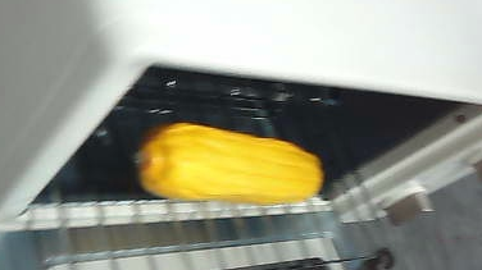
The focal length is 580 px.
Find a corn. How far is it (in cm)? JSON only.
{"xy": [228, 165], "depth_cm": 28.7}
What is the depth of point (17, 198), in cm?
26.0
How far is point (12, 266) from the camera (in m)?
0.343
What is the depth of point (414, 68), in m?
0.272
